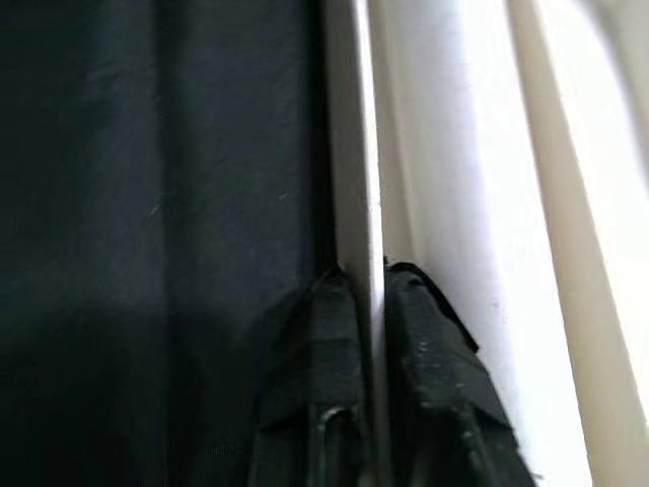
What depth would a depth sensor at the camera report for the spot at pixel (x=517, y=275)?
The camera is 3.7 inches from the spot at pixel (x=517, y=275).

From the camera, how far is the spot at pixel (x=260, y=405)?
2.6 inches or so.

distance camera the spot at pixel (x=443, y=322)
Close to 2.8 inches.

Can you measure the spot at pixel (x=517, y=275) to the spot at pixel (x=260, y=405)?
2.5 inches or so.

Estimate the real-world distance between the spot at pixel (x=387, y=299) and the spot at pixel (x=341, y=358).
Roughly 0.7 inches.

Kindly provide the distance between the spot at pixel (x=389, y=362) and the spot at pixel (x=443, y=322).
Somewhere around 0.5 inches.

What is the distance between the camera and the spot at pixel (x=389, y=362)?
2.8 inches or so.

